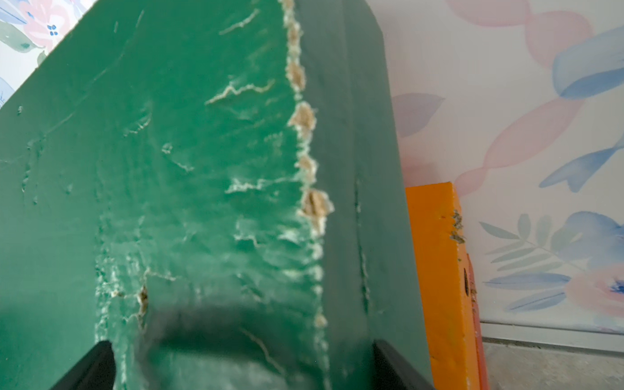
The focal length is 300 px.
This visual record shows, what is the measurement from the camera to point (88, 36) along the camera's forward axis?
12.0 cm

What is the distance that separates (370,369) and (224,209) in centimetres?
5.8

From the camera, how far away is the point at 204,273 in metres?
0.087

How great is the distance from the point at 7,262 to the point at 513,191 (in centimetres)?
47.3

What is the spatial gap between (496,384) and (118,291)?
56.2 centimetres

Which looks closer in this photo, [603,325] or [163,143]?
[163,143]

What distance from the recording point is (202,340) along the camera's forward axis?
0.294ft

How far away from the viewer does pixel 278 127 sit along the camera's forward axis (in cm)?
7.3

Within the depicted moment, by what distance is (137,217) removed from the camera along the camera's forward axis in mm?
101

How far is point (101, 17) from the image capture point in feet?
0.378

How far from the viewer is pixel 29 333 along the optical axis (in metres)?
0.137

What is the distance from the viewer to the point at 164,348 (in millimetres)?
96

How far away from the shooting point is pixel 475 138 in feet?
1.166

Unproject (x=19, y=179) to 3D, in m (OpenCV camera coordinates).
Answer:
(-0.187, -0.009, 0.157)

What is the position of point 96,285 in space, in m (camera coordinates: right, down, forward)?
(-0.092, 0.036, 0.113)

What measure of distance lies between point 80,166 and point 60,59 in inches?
2.43

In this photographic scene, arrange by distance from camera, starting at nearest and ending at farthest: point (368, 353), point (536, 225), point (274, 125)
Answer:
point (274, 125)
point (368, 353)
point (536, 225)

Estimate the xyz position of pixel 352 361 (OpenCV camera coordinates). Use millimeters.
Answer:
(10, 43, 88)

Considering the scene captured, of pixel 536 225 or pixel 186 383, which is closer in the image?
pixel 186 383

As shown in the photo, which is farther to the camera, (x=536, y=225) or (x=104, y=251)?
(x=536, y=225)

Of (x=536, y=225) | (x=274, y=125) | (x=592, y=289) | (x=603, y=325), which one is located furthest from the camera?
(x=603, y=325)

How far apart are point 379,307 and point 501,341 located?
0.542 meters

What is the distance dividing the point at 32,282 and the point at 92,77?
0.114 metres
